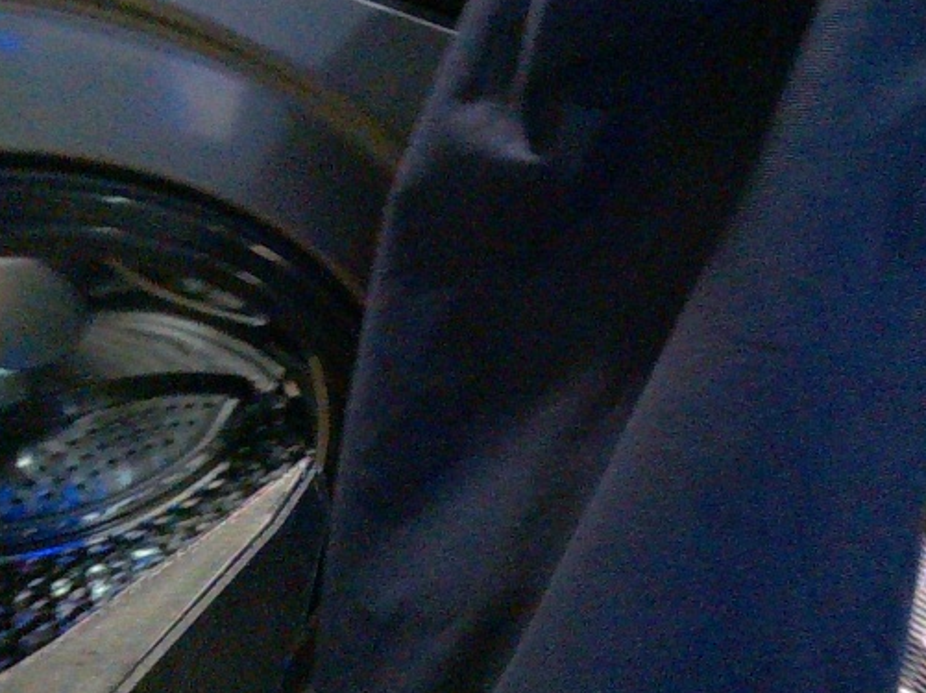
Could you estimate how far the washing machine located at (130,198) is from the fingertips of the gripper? 30 centimeters
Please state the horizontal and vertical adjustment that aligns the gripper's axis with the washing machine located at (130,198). 19 centimeters left / 3 centimeters down
